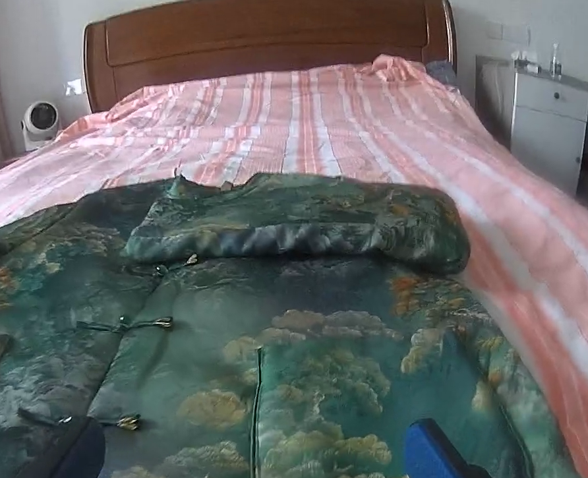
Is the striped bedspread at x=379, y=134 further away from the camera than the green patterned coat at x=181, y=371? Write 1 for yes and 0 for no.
1

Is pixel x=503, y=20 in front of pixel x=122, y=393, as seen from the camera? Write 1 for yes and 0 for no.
0

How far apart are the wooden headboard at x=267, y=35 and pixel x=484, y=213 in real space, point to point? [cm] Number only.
158.6

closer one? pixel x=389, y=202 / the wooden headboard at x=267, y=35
pixel x=389, y=202

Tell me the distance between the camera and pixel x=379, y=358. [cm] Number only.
24.4

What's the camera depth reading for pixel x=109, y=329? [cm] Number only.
28.6

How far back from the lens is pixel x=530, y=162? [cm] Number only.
148.1

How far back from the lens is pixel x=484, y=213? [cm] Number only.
54.3

